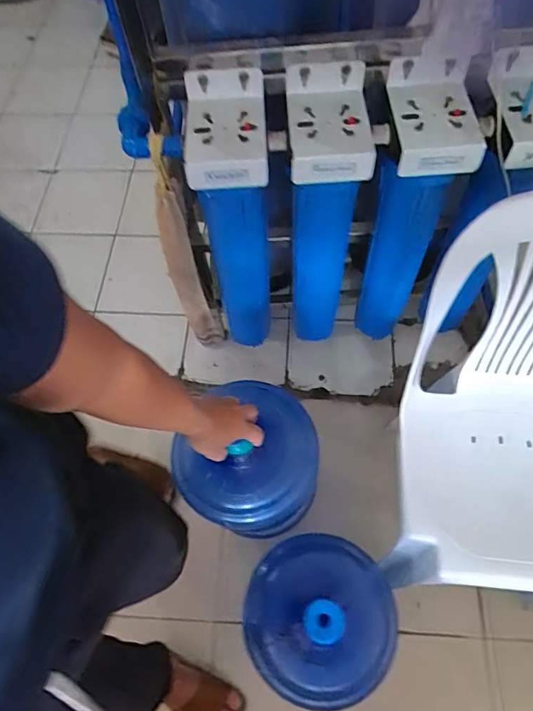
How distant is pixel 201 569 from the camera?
1.15 m

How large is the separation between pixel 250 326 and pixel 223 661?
2.495ft

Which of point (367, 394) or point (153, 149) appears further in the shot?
point (367, 394)

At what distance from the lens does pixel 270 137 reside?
0.70 meters

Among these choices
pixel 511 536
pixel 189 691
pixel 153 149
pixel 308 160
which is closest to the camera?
pixel 308 160

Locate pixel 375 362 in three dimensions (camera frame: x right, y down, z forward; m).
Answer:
(0.307, 0.019, 1.371)

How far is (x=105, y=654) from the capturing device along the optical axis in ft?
2.33

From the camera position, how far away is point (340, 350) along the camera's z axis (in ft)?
4.50

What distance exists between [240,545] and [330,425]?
38.0 cm

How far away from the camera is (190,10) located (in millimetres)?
659

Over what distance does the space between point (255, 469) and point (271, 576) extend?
0.20 m

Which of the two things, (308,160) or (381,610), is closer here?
(308,160)

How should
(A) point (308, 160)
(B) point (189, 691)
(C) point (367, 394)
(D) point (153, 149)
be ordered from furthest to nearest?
(C) point (367, 394)
(B) point (189, 691)
(D) point (153, 149)
(A) point (308, 160)

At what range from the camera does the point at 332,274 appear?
117.3 centimetres

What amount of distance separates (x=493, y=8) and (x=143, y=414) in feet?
2.17

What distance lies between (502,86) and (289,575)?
830mm

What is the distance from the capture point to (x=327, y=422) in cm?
130.1

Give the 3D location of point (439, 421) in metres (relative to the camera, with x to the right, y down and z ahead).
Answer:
(0.324, 0.124, 0.913)

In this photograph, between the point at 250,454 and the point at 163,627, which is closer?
the point at 250,454

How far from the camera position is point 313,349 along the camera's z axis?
4.457 feet

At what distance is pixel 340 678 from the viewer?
752 mm

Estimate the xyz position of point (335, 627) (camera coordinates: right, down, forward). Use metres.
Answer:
(0.098, 0.387, 0.695)

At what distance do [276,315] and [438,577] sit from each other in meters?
0.79
